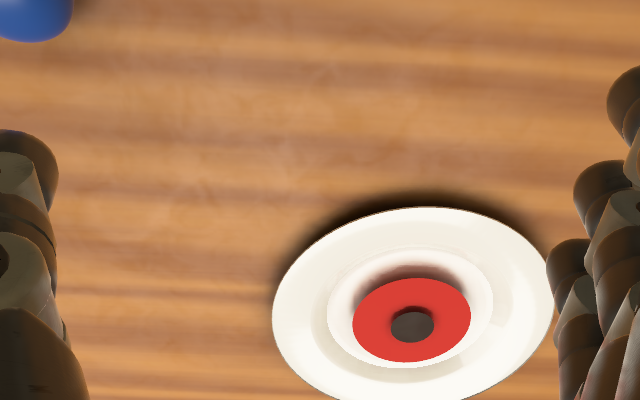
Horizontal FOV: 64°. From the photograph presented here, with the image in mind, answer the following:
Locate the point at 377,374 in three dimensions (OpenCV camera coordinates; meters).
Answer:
(0.059, 0.180, 0.527)

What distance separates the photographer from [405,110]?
382mm

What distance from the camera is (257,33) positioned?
351 mm

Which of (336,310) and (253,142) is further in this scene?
(336,310)

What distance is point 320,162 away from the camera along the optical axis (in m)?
0.406

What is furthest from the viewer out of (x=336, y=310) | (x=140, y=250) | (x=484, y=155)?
(x=336, y=310)

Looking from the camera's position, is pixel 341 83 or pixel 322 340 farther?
pixel 322 340

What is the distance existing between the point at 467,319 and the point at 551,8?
0.897 feet

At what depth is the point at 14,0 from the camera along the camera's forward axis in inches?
10.99

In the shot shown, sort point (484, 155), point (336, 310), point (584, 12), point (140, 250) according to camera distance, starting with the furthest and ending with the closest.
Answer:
point (336, 310) → point (140, 250) → point (484, 155) → point (584, 12)

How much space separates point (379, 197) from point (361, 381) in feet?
0.703

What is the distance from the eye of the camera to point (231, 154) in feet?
1.317

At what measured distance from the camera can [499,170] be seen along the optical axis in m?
0.410

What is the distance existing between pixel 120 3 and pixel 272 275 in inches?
9.97

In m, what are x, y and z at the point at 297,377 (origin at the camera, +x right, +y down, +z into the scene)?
(-0.024, 0.189, 0.545)

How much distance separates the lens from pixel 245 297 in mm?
483

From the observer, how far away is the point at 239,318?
1.633 feet

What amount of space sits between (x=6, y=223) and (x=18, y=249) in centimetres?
1.5

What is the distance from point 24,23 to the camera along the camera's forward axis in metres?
0.293

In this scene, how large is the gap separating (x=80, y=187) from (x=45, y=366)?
0.369 m

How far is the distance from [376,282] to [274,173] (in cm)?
14.2

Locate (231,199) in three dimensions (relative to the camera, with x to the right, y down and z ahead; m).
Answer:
(-0.073, 0.000, 0.424)

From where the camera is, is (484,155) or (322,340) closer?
(484,155)
